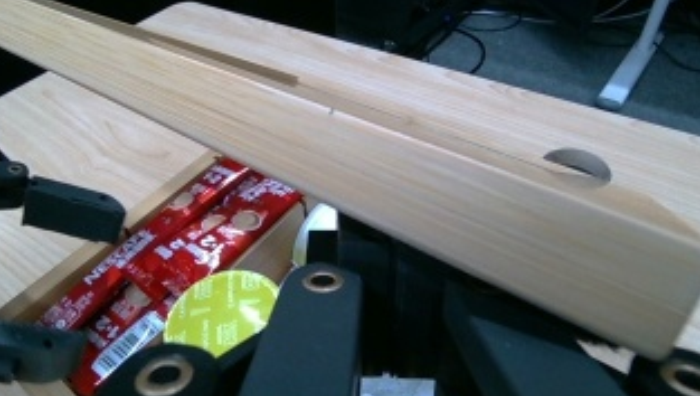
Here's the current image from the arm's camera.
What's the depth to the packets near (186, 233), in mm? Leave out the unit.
254
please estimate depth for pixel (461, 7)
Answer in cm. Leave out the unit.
182.7
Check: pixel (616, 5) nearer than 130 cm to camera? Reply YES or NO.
NO.
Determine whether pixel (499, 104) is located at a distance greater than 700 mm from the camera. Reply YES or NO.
NO.
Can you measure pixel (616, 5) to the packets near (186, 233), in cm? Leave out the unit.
193.3
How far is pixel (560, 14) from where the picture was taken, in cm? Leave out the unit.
159.0
